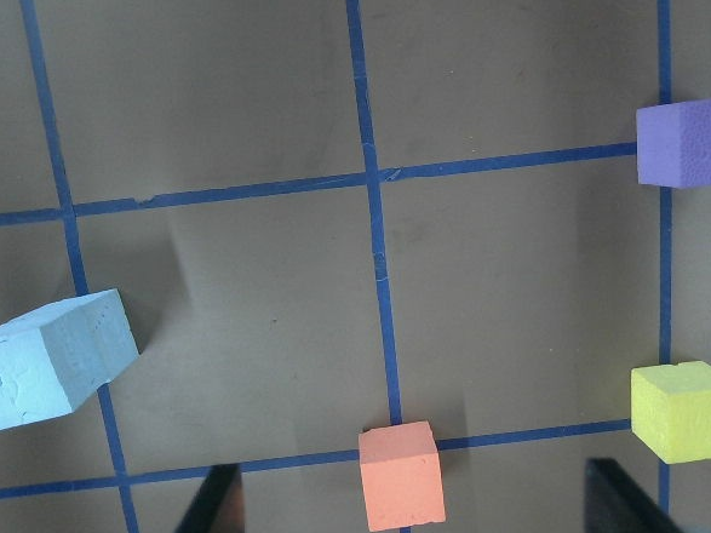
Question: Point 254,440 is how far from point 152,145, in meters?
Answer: 0.259

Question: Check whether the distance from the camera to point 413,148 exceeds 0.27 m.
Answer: yes

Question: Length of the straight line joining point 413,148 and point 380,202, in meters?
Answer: 0.050

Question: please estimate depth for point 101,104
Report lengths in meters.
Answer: 0.435

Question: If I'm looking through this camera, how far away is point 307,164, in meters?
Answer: 0.443

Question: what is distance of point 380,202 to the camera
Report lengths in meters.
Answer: 0.448

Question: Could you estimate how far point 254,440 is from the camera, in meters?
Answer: 0.489

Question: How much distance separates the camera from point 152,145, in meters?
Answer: 0.441

